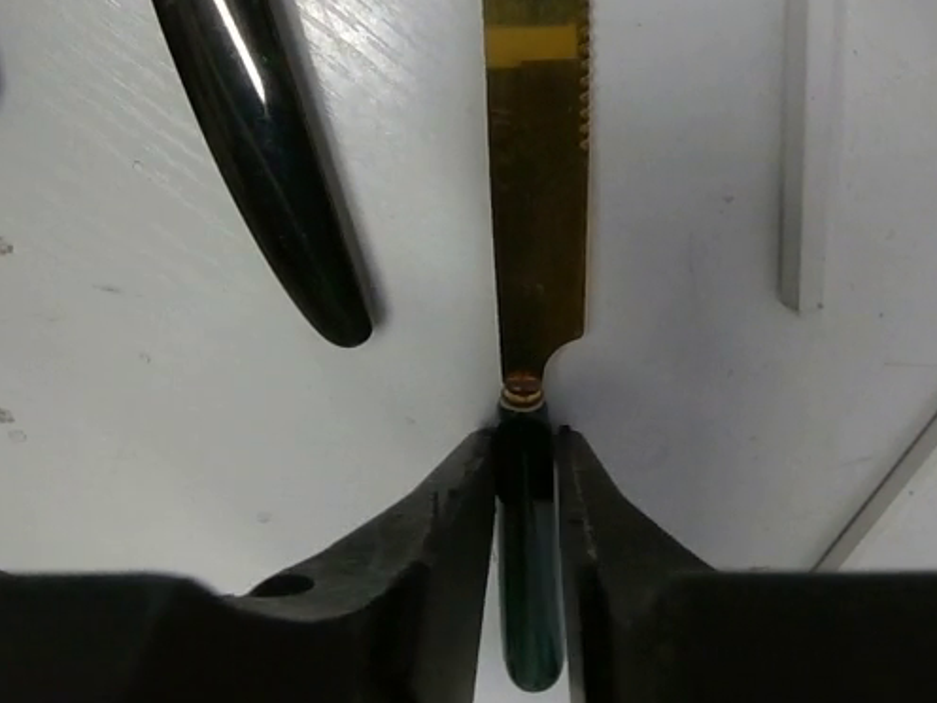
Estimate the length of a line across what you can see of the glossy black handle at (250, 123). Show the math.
Actual size ≈ 1.5 cm
Endpoints: (206, 138), (301, 106)
Size in pixels = √((301 − 206)² + (138 − 106)²) = 100 px
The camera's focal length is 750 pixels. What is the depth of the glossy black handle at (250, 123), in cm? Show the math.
Distance from the camera = focal length × actual size ÷ size in pixels = 750 × 1.5 ÷ 100 = 11.2 cm
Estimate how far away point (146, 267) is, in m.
0.130
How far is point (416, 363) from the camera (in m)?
0.139
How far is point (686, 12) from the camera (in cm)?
10.8
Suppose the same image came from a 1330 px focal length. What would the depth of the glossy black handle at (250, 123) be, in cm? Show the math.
Distance from the camera = focal length × actual size ÷ size in pixels = 1330 × 1.5 ÷ 100 = 19.9 cm
